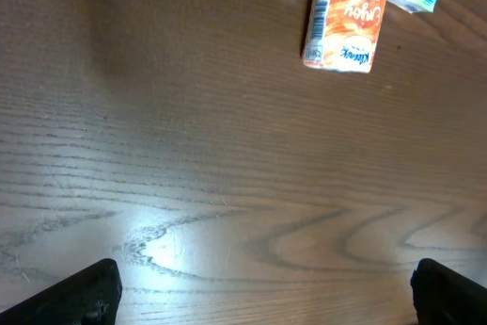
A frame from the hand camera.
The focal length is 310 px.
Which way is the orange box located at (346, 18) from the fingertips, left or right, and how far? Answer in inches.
2.4 inches to the right
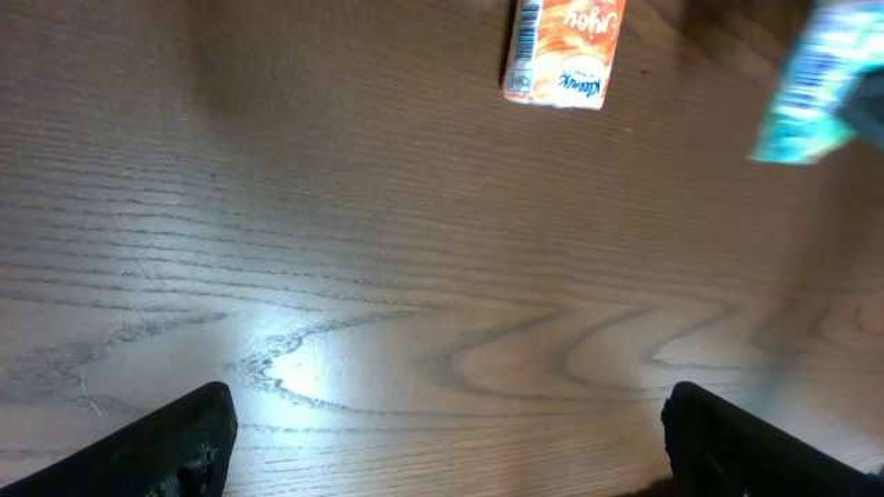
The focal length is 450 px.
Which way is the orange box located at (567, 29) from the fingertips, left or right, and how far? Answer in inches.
2.4 inches to the right
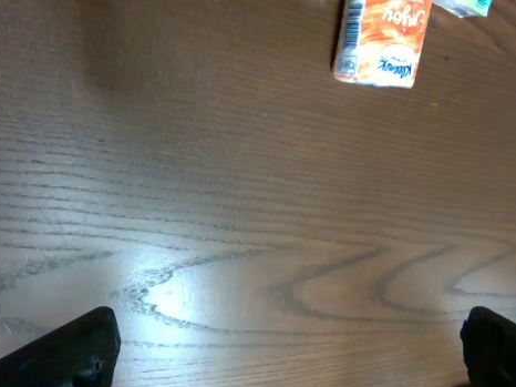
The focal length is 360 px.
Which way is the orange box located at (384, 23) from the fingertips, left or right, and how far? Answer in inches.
2.4 inches to the right
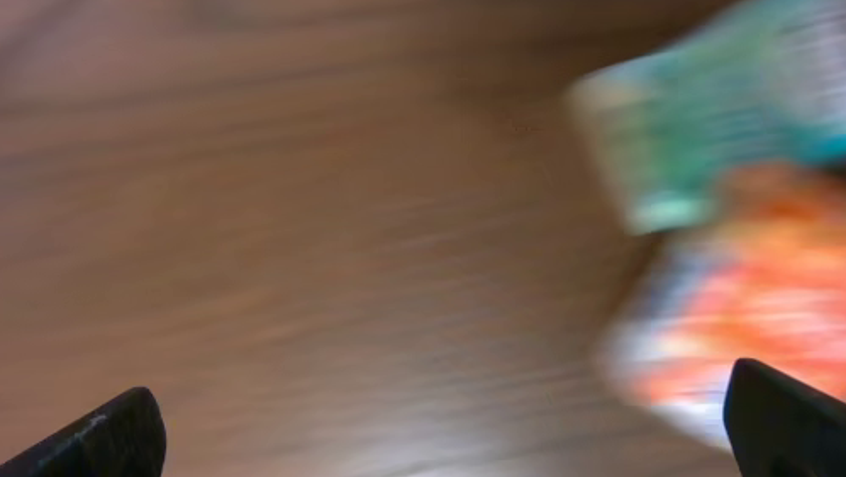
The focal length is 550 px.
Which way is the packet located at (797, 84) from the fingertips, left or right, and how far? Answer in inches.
4.1 inches to the right
